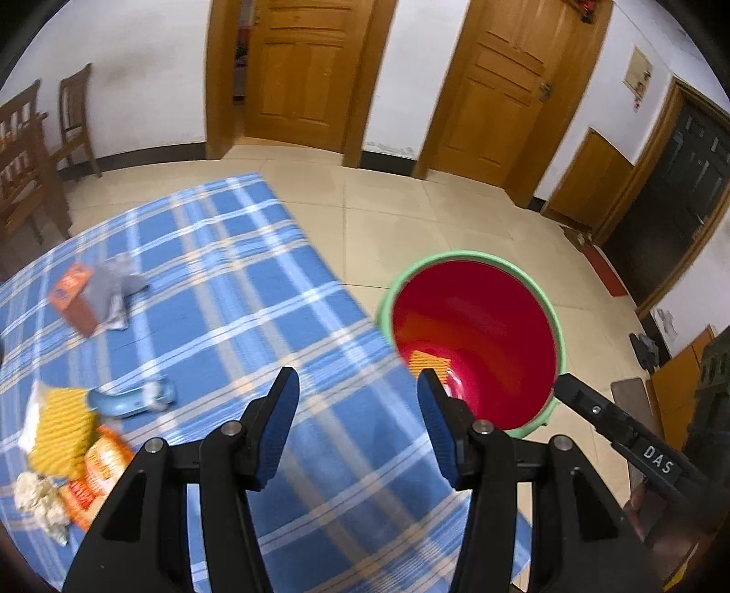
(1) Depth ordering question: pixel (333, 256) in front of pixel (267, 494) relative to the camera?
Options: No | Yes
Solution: No
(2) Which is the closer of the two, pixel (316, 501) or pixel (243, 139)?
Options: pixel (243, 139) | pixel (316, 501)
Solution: pixel (316, 501)
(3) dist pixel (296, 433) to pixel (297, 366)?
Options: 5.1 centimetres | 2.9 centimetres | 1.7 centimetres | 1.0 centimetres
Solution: 5.1 centimetres
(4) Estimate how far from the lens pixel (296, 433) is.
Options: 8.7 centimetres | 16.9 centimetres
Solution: 16.9 centimetres
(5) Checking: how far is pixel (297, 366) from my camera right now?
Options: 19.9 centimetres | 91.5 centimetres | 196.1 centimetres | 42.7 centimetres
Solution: 19.9 centimetres
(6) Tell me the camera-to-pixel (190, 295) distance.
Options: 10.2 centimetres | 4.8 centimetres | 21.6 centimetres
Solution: 21.6 centimetres
